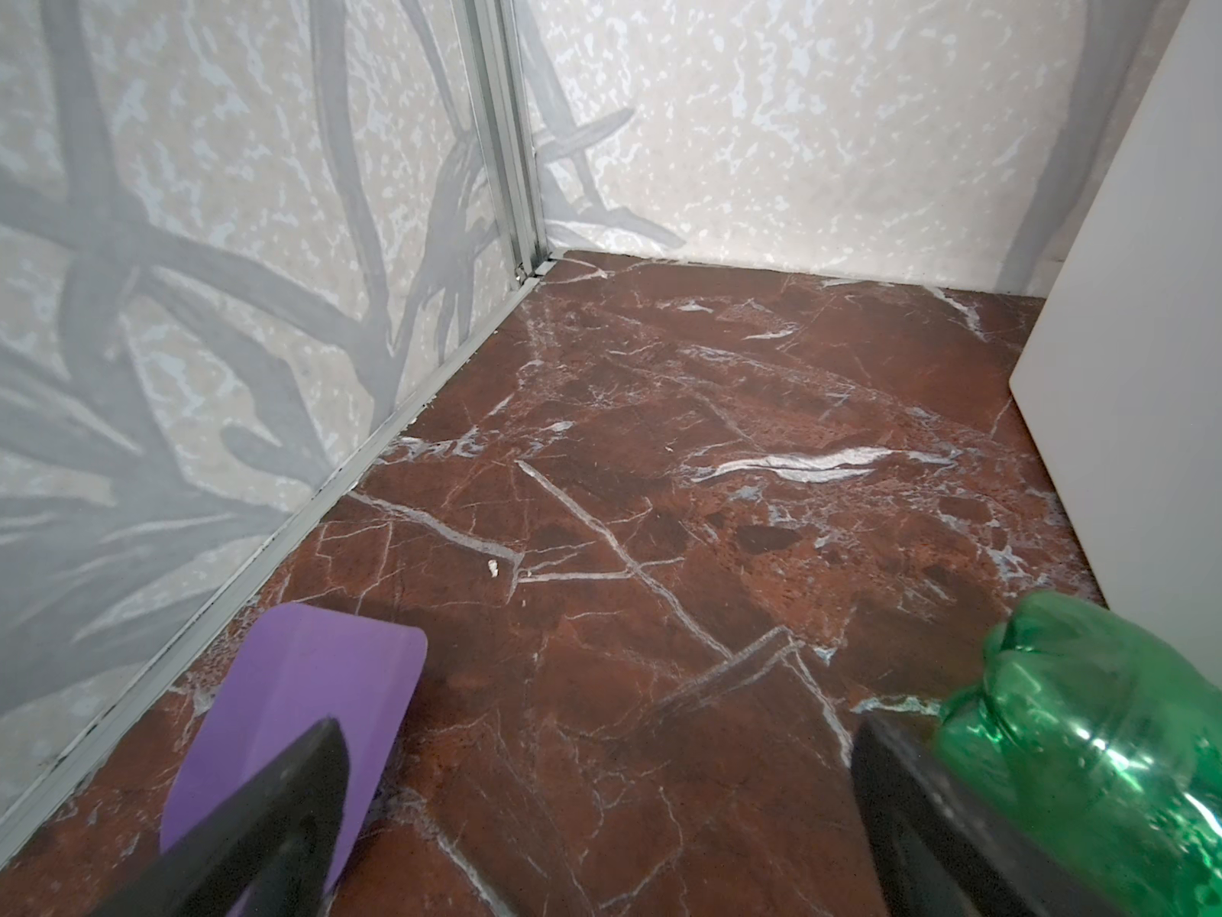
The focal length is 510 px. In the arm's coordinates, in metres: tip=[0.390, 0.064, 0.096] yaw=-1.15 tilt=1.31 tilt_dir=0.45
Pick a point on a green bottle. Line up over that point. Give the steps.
Green bottle: pixel (1141, 763)
Where the gripper would land: (622, 874)
Gap right in the image: about 0.117 m
Gap up in the image: about 0.005 m
Image right, in the arm's axes = (cos(yaw), sin(yaw)) = (cos(-1.15), sin(-1.15)) = (0.408, -0.913)
Image up, in the arm's axes = (-sin(yaw), cos(yaw)) = (0.913, 0.408)
Move = gap right * image right + gap up * image up = 0.117 * (0.408, -0.913) + 0.005 * (0.913, 0.408) = (0.052, -0.105) m
Target = tip + move = (0.390, 0.064) + (0.052, -0.105) = (0.442, -0.041) m
Length of the move = sqrt(0.052^2 + (-0.105)^2) = 0.117 m
Already lined up (within 0.02 m)? 0.117 >= 0.02, so no
